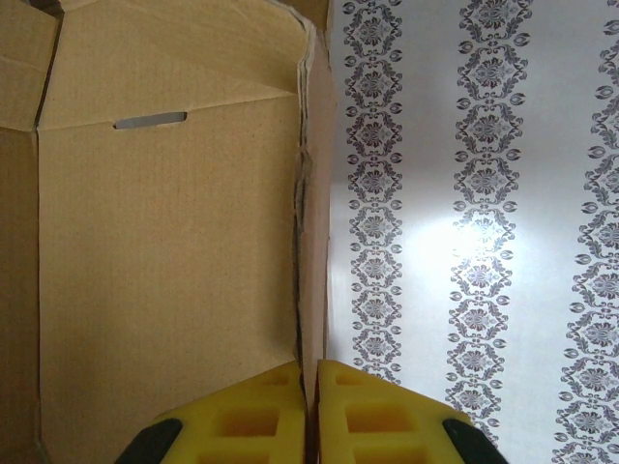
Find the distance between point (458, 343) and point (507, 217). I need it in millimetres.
179
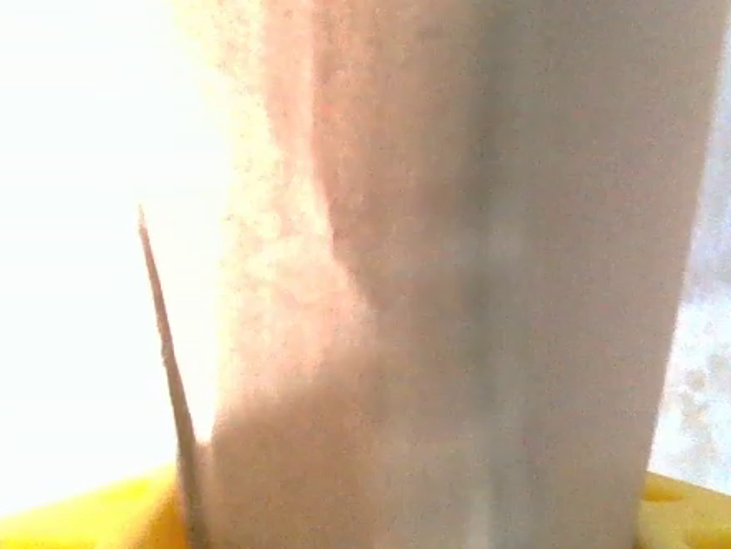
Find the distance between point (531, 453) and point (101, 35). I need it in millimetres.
195
